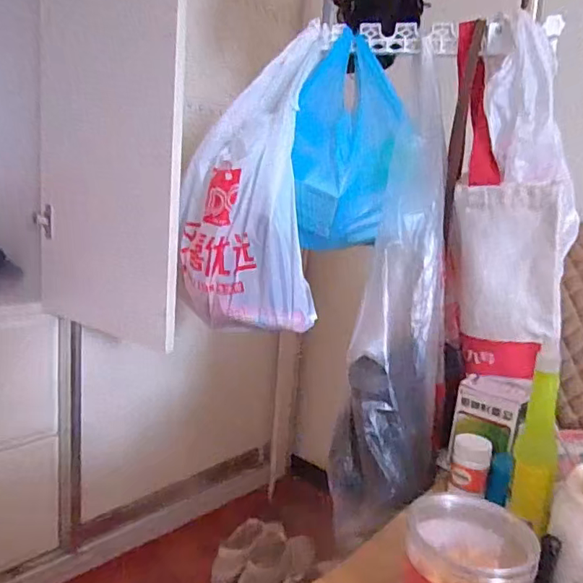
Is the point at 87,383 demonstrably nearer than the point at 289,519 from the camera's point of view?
Yes

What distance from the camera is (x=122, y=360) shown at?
104.8 cm

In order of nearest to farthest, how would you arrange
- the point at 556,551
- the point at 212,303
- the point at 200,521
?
1. the point at 556,551
2. the point at 212,303
3. the point at 200,521

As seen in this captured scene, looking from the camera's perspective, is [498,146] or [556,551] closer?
[556,551]

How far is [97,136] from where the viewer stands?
95.6cm

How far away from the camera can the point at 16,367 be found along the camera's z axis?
1065 mm

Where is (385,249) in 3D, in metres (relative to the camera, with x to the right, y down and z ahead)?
(0.118, -0.053, 0.651)

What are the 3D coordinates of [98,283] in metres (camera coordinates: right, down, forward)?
(-0.370, -0.015, 0.990)

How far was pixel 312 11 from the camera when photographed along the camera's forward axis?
129.3 centimetres

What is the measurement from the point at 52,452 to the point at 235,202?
73.0 centimetres

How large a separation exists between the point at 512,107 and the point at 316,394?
1.052 m

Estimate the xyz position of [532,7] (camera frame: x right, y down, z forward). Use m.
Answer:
(0.338, -0.398, 0.726)

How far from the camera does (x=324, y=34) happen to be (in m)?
0.735

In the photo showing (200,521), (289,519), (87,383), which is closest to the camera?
(87,383)

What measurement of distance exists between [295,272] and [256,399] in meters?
0.816

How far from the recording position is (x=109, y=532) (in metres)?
1.150

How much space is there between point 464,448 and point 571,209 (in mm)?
362

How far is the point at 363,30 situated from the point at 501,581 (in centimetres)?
69.0

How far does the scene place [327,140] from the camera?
0.700m

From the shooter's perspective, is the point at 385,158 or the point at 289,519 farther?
the point at 289,519

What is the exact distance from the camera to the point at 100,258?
98.8 centimetres

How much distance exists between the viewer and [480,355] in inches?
29.93

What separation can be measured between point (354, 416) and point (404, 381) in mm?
78
